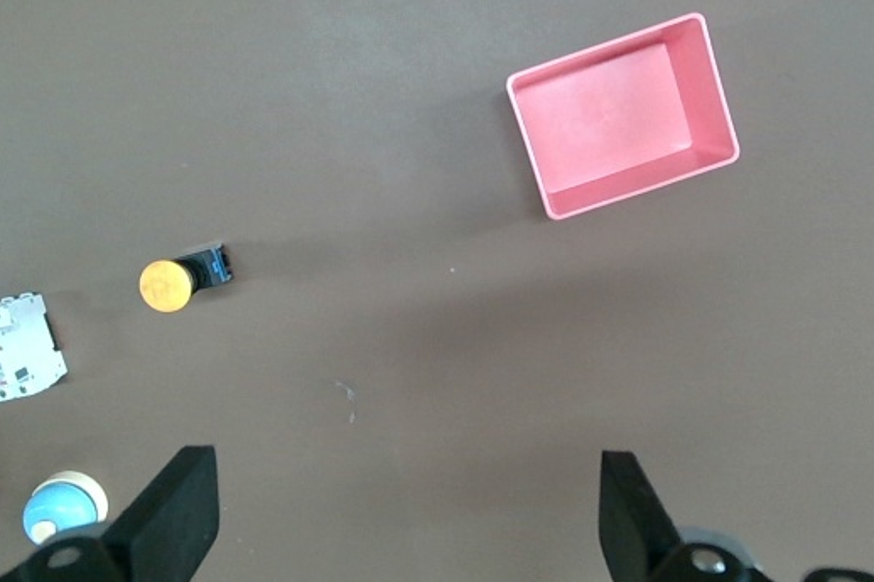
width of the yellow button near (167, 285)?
~3.9 centimeters

